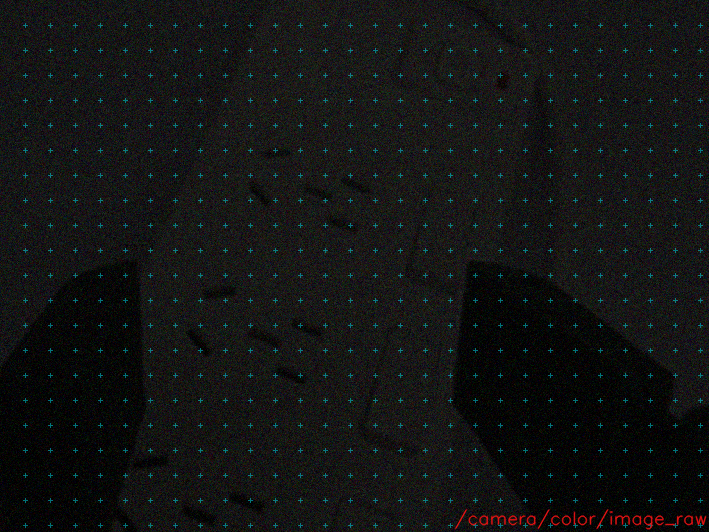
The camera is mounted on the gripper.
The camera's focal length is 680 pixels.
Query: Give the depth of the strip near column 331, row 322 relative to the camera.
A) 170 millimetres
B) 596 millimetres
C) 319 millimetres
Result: A
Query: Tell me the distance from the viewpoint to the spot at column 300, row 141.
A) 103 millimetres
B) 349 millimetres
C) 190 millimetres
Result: C
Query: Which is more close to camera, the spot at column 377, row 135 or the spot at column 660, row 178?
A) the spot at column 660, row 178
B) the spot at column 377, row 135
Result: B
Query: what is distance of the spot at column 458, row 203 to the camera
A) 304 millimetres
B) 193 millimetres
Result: B
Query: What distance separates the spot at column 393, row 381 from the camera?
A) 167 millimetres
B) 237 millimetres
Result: A
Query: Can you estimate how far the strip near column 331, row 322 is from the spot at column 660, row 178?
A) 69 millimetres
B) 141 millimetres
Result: B
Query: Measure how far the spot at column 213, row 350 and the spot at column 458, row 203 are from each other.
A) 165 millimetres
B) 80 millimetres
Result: B
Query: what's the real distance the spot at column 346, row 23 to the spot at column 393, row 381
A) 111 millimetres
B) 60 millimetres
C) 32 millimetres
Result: A
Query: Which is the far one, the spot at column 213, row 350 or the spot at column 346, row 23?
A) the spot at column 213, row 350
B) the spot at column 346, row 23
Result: B
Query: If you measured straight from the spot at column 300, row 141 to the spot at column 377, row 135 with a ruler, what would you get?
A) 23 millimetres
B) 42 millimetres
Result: A
